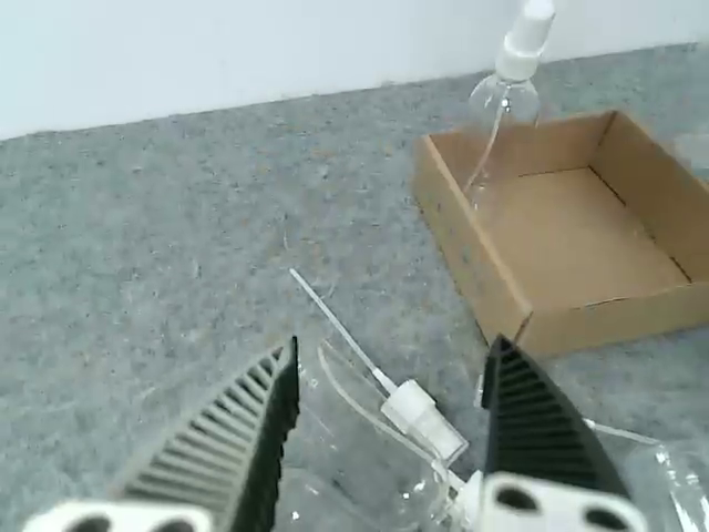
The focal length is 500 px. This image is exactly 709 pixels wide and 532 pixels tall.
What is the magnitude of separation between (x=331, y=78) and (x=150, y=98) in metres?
0.170

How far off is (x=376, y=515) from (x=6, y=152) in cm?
41.1

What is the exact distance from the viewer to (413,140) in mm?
440

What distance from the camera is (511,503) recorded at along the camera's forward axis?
7.7cm

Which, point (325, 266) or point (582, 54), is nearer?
point (325, 266)

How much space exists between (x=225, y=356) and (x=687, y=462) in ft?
0.868

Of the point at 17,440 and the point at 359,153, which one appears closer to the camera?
the point at 17,440

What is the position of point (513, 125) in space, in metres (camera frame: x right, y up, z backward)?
(0.111, 0.101, -0.349)

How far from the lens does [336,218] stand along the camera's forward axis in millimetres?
381

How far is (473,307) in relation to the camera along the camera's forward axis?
12.88 inches

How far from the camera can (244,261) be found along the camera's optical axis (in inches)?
13.91

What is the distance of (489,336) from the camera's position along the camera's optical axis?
0.312 metres

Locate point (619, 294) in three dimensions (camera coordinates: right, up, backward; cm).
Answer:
(18.7, -1.6, -35.4)

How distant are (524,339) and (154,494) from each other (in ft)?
0.795

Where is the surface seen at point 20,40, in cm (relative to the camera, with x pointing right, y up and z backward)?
(-26.1, 18.1, -38.9)

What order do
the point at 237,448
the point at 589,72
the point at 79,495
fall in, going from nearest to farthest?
the point at 237,448 < the point at 79,495 < the point at 589,72

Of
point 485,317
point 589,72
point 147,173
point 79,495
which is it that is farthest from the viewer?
point 589,72

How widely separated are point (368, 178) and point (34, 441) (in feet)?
0.933

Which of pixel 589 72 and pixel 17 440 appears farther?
pixel 589 72

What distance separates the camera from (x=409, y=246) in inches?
14.45

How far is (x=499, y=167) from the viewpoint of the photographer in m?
0.397

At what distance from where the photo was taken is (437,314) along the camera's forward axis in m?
0.332

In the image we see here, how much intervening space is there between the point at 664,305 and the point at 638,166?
146 millimetres
